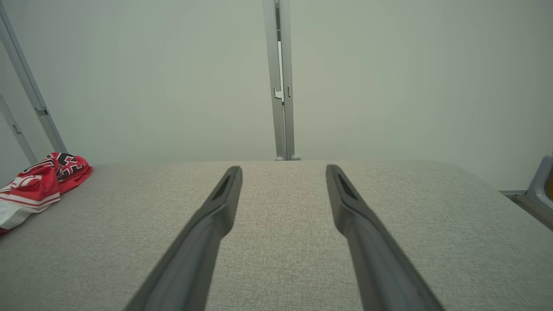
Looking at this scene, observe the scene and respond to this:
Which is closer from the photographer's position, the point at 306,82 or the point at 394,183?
the point at 394,183

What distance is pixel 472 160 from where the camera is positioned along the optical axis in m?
0.732

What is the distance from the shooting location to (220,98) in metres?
0.716

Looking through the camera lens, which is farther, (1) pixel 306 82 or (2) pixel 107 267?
(1) pixel 306 82

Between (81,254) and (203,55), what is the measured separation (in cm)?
59.4

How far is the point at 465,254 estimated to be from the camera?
245mm

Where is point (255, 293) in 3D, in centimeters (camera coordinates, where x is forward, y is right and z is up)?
(21.9, -2.1, -14.5)

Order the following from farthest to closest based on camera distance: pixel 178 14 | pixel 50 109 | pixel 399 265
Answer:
pixel 50 109 > pixel 178 14 > pixel 399 265

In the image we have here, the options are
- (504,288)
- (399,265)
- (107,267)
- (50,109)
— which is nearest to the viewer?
(399,265)

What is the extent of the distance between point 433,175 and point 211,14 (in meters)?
0.703

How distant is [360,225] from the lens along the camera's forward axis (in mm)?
76

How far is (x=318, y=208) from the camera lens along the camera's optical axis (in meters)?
0.324

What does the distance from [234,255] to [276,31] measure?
0.618 metres

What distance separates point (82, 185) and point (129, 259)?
29.7 centimetres

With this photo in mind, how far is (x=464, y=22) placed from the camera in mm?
566

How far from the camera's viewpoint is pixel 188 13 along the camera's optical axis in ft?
2.024

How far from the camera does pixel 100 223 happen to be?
0.324 meters

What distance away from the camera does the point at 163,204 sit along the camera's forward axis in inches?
14.10

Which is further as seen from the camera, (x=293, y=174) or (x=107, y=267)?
(x=293, y=174)

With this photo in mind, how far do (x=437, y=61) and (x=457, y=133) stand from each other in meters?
0.256

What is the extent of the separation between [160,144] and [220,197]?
832mm

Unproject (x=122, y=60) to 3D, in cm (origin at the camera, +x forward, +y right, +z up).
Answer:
(68.5, -50.9, 30.9)

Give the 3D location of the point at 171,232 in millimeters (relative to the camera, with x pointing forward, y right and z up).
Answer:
(295, -146, -110)
